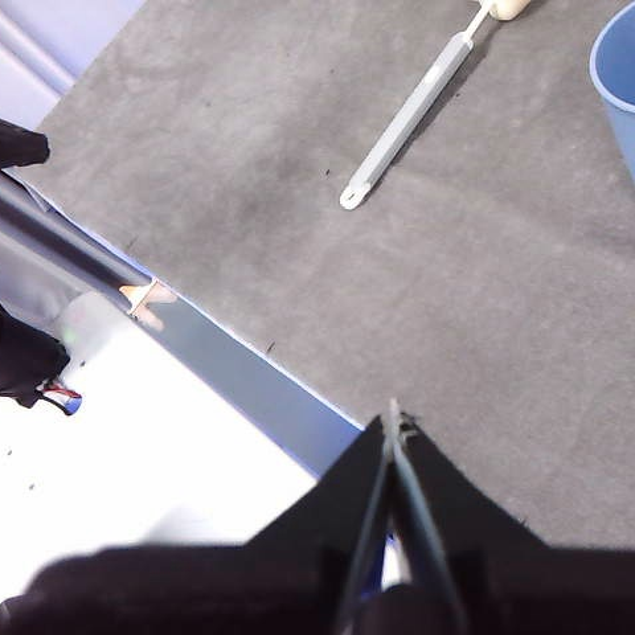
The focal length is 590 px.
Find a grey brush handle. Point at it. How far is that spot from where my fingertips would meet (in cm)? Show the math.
Where the fingertips would meet: at (392, 430), depth ≈ 13.4 cm
Grey brush handle: at (459, 45), depth ≈ 47.6 cm
Ahead = object depth − fingertip depth = 47.6 − 13.4 = 34.2 cm
Right of the fingertips ≈ 5.3 cm
Down from the fingertips ≈ -24.0 cm
Straight-line distance = √(ahead² + right² + down²) = √(34.2² + 5.3² + (-24.0)²) = 42.1 cm
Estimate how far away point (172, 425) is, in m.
0.457
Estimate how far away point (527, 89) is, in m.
0.441
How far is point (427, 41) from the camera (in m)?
0.509
